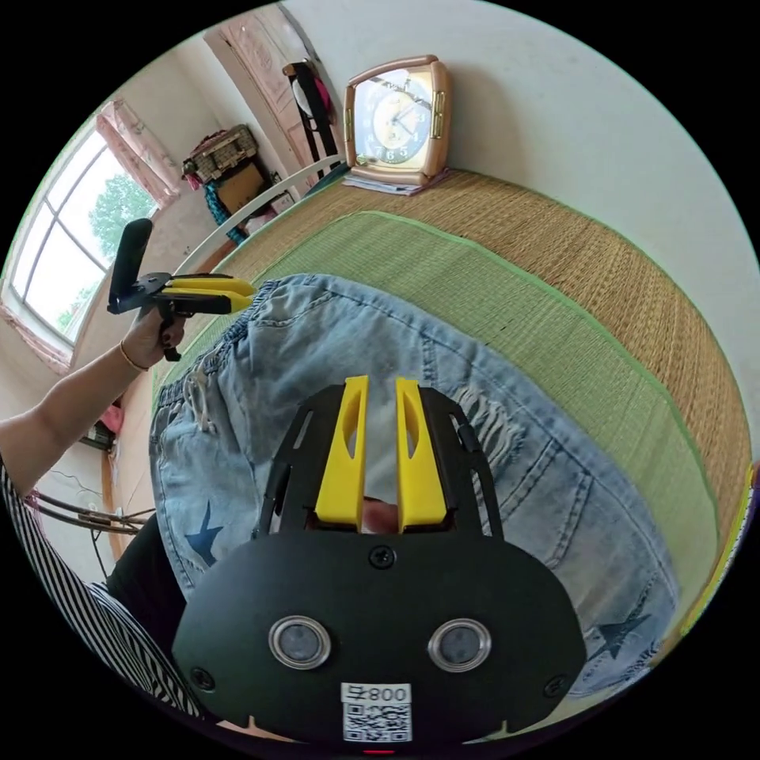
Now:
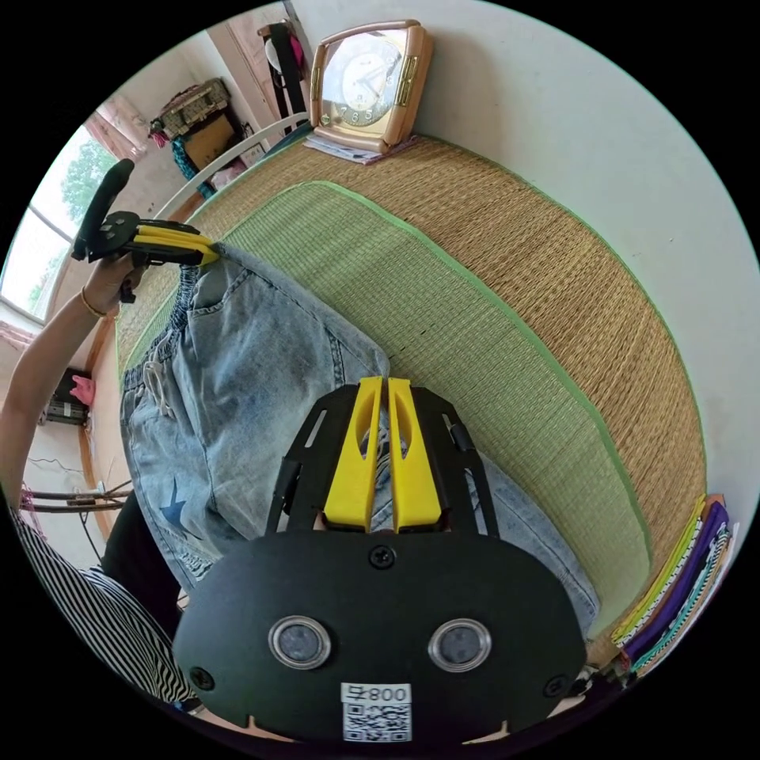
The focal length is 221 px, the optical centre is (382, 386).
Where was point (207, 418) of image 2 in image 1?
[259, 431]
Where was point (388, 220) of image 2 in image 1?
[445, 237]
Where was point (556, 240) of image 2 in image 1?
[591, 243]
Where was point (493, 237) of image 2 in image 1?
[540, 245]
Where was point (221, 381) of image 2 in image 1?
[280, 391]
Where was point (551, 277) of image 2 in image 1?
[597, 274]
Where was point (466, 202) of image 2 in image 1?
[509, 219]
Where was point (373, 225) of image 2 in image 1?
[431, 242]
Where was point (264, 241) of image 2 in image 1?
[322, 262]
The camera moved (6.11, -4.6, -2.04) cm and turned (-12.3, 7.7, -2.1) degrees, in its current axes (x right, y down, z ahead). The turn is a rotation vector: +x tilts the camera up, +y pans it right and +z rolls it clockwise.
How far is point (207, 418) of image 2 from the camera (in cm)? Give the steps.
In image 1: (259, 431)
Lens distortion: too large to triangulate
Depth by eye ≈ 23.6 cm
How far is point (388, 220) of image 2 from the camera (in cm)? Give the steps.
In image 1: (445, 237)
Lens distortion: too large to triangulate
Depth by eye ≈ 26.5 cm
